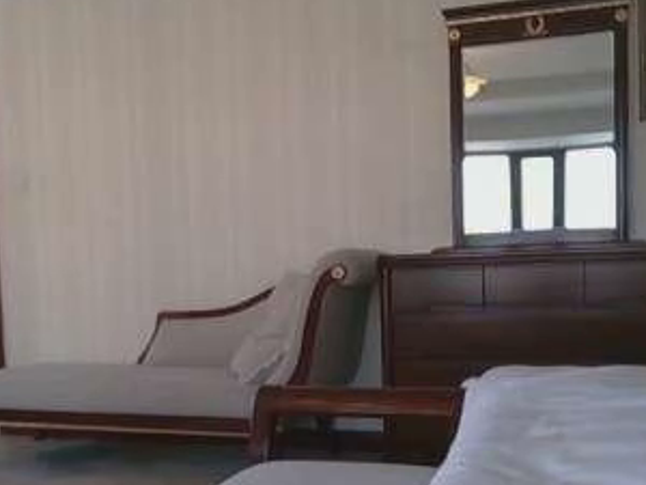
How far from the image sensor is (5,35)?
433.7cm

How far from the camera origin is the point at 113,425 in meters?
3.349

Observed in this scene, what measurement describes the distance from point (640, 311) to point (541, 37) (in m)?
1.221

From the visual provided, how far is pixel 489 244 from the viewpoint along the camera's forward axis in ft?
11.883

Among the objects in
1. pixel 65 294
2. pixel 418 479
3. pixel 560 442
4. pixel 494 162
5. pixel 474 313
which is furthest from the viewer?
pixel 65 294

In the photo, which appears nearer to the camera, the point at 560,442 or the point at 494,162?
the point at 560,442

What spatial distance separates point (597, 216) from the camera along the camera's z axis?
350.2cm

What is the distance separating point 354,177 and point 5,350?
2037 millimetres

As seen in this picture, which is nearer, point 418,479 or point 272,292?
point 418,479

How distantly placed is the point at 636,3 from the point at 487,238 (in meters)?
1.071

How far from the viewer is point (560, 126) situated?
11.637 ft

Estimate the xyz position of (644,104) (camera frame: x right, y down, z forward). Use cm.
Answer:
(127.4, -53.6, 348.4)

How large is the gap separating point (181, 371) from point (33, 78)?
174.5 cm

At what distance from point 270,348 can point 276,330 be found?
7.6 cm

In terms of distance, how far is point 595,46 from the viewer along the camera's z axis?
11.520ft

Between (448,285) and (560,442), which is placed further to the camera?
(448,285)

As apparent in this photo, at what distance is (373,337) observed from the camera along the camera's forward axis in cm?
366.4

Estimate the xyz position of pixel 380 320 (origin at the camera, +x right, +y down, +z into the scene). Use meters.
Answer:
(0.243, 0.341, 3.654)

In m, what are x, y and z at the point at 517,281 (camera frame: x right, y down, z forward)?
(0.712, 0.149, 3.141)

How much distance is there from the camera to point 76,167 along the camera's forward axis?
422.5 centimetres

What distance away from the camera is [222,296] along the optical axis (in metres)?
4.003

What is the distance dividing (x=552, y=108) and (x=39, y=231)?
2.514m

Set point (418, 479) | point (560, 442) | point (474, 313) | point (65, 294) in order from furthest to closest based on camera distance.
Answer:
point (65, 294) > point (474, 313) > point (418, 479) > point (560, 442)
